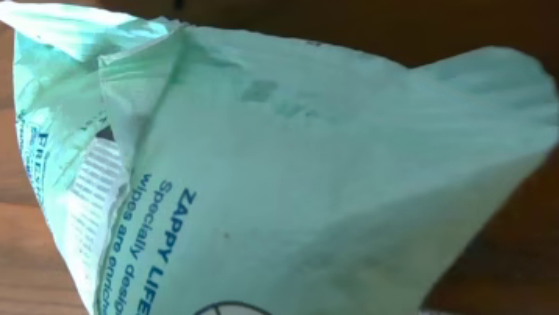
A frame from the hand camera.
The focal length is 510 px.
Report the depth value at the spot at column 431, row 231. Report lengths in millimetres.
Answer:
54 millimetres
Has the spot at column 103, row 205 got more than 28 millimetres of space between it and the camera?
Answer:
yes
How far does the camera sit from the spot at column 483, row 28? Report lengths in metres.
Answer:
0.074 metres
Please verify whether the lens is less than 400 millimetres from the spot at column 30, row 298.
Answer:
yes
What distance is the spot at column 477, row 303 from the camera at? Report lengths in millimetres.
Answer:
89 millimetres
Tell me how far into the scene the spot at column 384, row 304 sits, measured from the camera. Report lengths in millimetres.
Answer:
55 millimetres
